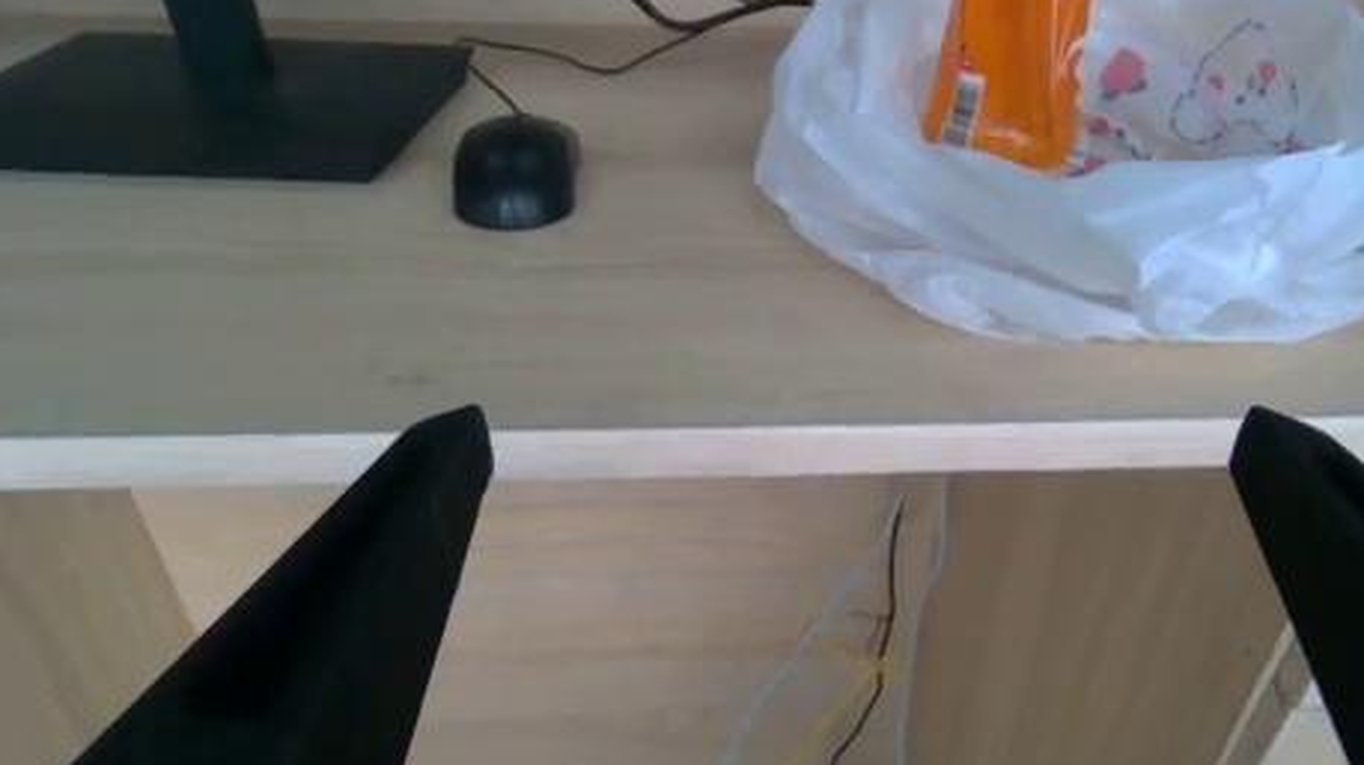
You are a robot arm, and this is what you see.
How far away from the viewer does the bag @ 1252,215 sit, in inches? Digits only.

10.2

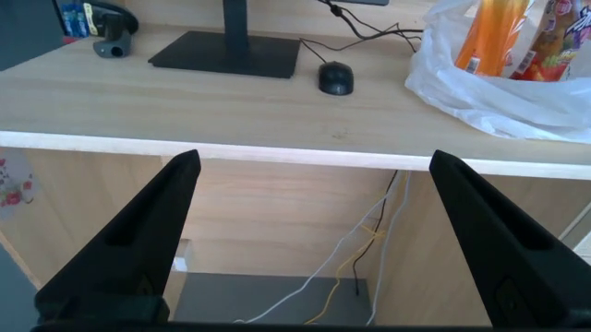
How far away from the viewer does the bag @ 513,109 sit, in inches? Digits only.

13.7

